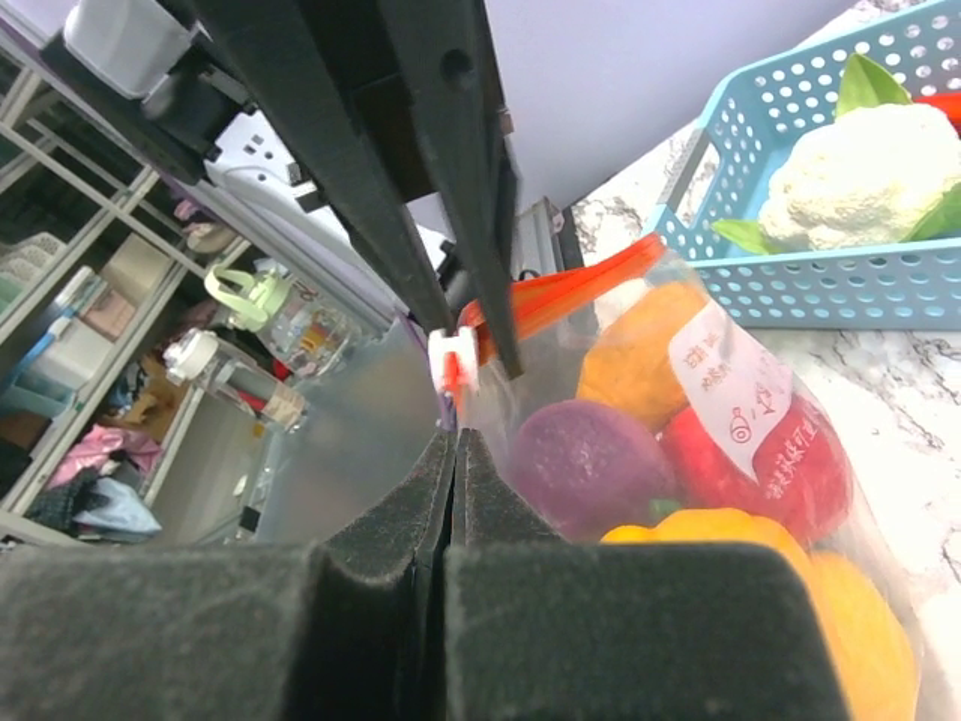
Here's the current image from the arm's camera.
**Which direction and how far sideways to align the fingertips with the white cauliflower? Tell me briefly.**
My estimate is 225 mm to the right.

**Camera view: the blue basket @ (903, 286) left or right of the gripper? Tell me briefly.**
Right, that's it.

**Distance the end effector must still advance to draw level with the white cauliflower? Tell me briefly.**
About 216 mm, forward only.

**Estimate how much forward motion is left before the fingertips draw even with the blue basket @ (903, 286). Tell me briefly.**
151 mm from the fingertips.

